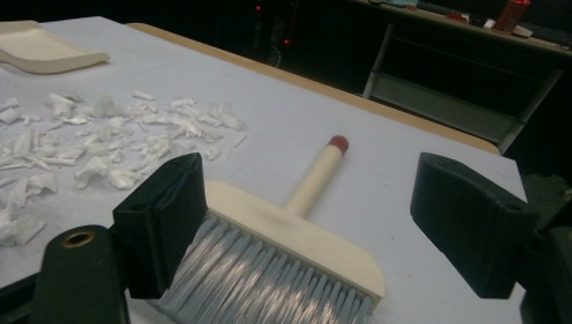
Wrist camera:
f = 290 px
**Question:** If I drew a straight line from pixel (236, 38) to pixel (207, 245), how long would it be (m)? Just the number.
**Answer:** 1.56

**Question:** For this image, determine the depth of pixel (207, 245). I need it in m. Just the number.
**Answer:** 0.20

**Question:** How far is pixel (487, 16) to pixel (503, 126) (m)? Just the number.
**Answer:** 0.57

**Question:** How far does the camera sit from pixel (236, 38) (m)? Just the number.
**Answer:** 1.57

